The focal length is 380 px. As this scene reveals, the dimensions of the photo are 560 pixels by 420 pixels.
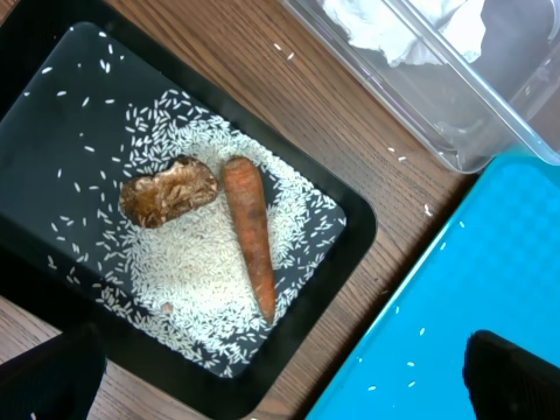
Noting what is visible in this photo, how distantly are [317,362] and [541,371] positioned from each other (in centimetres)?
26.0

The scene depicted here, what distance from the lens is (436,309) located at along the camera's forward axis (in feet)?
1.044

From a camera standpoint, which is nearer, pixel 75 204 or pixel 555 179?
pixel 75 204

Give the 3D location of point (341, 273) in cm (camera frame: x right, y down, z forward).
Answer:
(4.5, 4.6, 27.6)

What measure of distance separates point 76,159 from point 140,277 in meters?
0.096

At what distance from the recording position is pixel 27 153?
266 millimetres

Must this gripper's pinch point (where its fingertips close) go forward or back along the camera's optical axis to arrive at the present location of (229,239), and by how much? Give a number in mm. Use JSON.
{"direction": "forward", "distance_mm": 189}

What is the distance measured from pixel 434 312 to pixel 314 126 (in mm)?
185

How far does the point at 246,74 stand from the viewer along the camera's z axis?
0.936ft

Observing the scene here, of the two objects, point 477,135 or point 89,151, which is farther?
point 477,135

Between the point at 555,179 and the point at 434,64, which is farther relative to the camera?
the point at 555,179

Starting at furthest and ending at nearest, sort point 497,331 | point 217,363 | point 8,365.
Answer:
1. point 497,331
2. point 217,363
3. point 8,365

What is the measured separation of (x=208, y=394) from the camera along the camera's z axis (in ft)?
0.917

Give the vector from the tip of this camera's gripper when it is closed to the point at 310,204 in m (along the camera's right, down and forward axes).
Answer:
(0.024, -0.038, 0.200)

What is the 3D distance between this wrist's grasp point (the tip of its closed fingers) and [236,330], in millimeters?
213

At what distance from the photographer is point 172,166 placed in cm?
27.9

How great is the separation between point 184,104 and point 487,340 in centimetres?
24.8

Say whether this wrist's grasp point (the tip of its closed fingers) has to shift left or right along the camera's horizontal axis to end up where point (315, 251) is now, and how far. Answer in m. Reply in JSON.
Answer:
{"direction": "right", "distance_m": 0.028}

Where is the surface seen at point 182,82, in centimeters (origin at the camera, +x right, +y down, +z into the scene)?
(-7.0, -9.2, 27.3)

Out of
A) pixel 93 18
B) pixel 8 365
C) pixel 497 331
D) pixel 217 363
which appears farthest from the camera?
pixel 497 331

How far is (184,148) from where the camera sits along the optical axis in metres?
0.280

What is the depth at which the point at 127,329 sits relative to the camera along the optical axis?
282mm

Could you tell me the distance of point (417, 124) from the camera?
0.300 m

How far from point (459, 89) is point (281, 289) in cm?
21.5

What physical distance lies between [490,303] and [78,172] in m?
0.348

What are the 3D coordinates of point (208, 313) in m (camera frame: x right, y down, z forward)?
(-0.055, 0.079, 0.291)

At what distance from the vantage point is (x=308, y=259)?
0.299 meters
